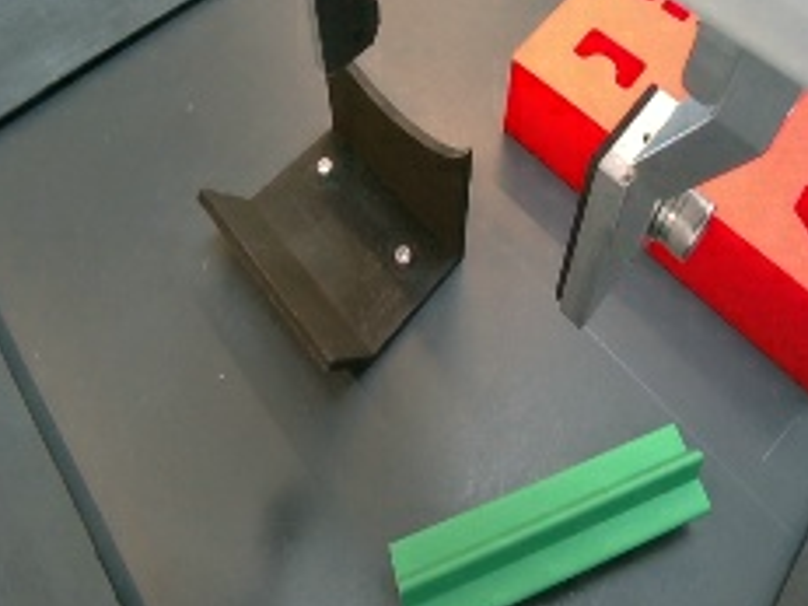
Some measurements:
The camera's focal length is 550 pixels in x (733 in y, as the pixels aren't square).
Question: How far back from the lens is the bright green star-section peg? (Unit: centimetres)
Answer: about 24.6 cm

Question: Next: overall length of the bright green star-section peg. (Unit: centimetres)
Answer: about 14.9 cm

